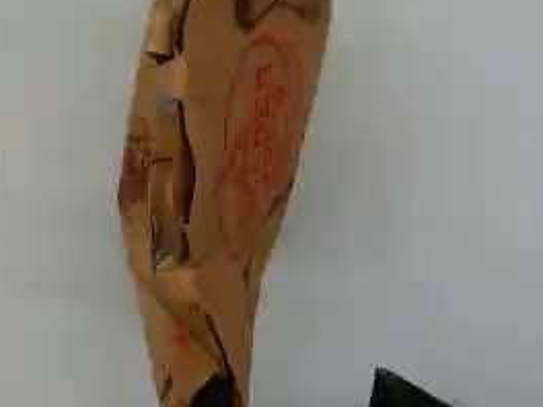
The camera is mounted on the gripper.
[INFO] the bag at pixel column 223, row 149 z-depth: 35 cm.
[INFO] true distance the bag at pixel column 223, row 149 to the spot at pixel column 48, row 183: 35 cm.
[INFO] closer to viewer the spot at pixel column 247, row 227 vs the spot at pixel column 110, row 25: The spot at pixel column 247, row 227.
[INFO] range to the spot at pixel column 467, row 89: 65 cm.
[INFO] farther one between the spot at pixel column 490, row 79 and the spot at pixel column 179, row 223: The spot at pixel column 490, row 79.
[INFO] estimated depth of the spot at pixel column 358, row 245: 67 cm.
[INFO] range to the spot at pixel column 48, row 183: 59 cm.
